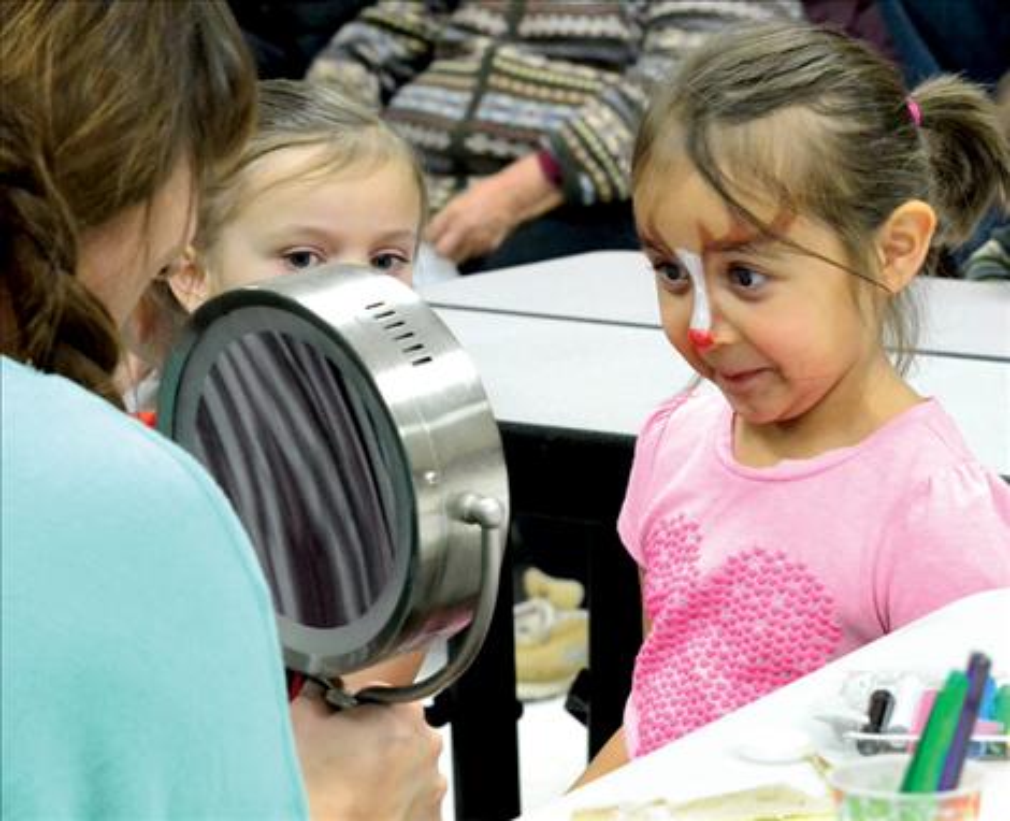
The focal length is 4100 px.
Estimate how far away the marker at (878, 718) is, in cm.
190.9
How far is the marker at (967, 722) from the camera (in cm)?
161.6
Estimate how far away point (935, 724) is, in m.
1.663
